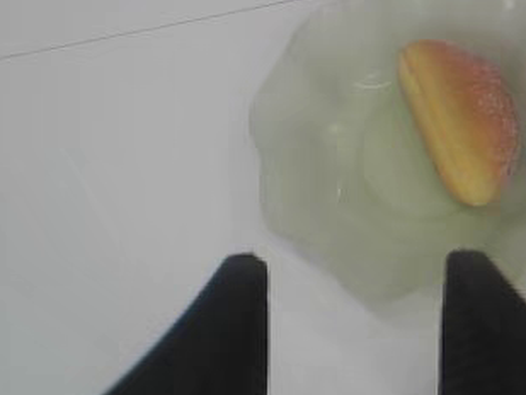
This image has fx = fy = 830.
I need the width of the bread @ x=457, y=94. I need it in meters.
Roughly 0.062 meters.
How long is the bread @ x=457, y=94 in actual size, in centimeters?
That's around 10.7 centimeters.
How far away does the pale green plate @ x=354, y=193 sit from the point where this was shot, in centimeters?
Approximately 56.0 centimeters.
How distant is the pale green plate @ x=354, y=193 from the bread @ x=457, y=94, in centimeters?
approx 10.0 centimeters
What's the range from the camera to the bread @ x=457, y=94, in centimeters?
Around 52.1 centimeters.
